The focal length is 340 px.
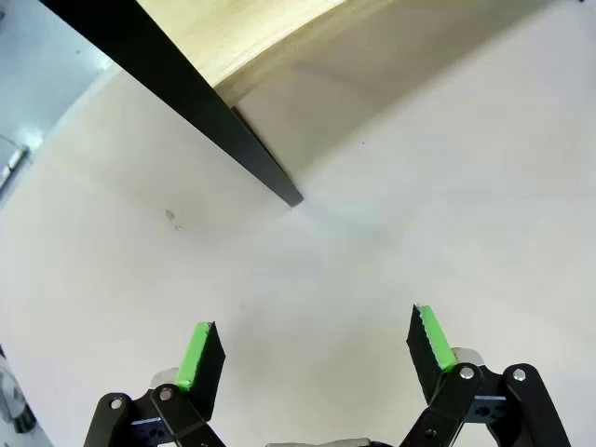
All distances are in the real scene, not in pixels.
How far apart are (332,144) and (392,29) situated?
125mm

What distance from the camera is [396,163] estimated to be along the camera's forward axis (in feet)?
0.791

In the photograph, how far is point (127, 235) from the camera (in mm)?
271

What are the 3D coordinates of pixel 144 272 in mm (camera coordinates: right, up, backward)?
(-131, -37, -264)

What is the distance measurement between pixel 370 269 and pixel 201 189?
0.479 feet

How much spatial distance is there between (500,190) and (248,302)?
0.698 ft

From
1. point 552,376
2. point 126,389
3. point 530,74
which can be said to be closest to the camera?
point 552,376

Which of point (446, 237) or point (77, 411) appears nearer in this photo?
point (446, 237)

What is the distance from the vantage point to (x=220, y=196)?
26.0 centimetres

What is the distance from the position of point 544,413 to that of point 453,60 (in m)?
0.271

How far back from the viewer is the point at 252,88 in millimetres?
267

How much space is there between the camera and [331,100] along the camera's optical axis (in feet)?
0.836

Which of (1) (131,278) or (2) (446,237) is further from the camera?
(1) (131,278)

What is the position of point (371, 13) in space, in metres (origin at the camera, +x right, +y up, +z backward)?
(0.066, 0.195, -0.257)

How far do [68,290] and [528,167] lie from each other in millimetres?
434

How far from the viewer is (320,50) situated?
0.857 feet

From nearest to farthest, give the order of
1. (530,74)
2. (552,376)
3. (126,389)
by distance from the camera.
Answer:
(552,376) → (530,74) → (126,389)

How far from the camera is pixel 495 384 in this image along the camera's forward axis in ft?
0.270

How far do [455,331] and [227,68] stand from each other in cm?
28.2

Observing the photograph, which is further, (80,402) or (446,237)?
(80,402)

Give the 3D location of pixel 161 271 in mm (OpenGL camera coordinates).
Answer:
(-114, -36, -262)

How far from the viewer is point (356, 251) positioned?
0.786 ft

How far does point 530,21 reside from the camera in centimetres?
23.1
